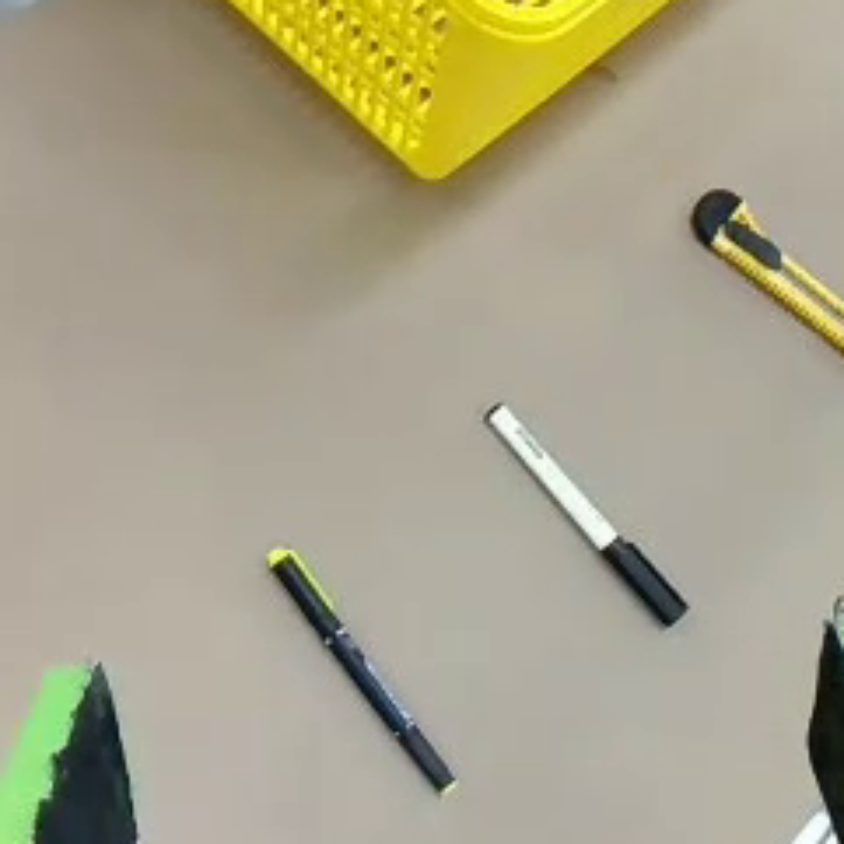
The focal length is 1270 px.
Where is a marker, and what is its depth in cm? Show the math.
Location: (632, 565)
Edge pixels: (493, 407), (677, 617)
Span in the image = √((677 − 493)² + (617 − 407)²) = 279 px
Actual span ≈ 13.7 cm
Distance from the camera = focal length × actual span ÷ span in the image = 1270 × 13.7 ÷ 279 = 62.4 cm
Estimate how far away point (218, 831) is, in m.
0.510
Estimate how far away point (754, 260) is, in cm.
67.9
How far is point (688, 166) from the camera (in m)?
0.714
